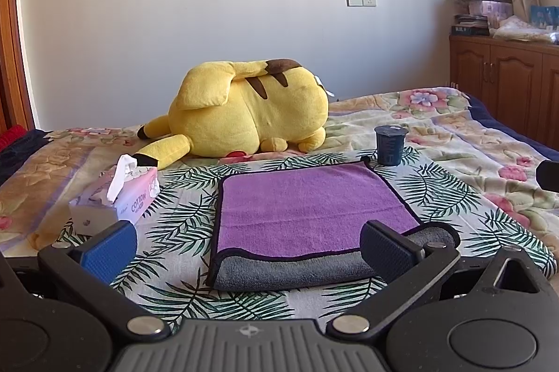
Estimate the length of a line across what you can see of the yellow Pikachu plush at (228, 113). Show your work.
Actual size ≈ 21.1 cm
Edges: (223, 61), (233, 151)
Apparent size = √((233 - 223)² + (151 - 61)²) = 91 px
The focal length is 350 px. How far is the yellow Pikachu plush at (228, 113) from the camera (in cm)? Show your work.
Distance = focal length · actual size / apparent size = 350 · 21.1 / 91 = 81.2 cm
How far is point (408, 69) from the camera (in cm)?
181.0
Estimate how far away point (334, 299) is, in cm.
31.9
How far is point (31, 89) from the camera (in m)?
1.706
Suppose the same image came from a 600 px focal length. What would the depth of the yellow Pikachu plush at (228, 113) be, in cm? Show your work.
Distance = focal length · actual size / apparent size = 600 · 21.1 / 91 = 139.1 cm
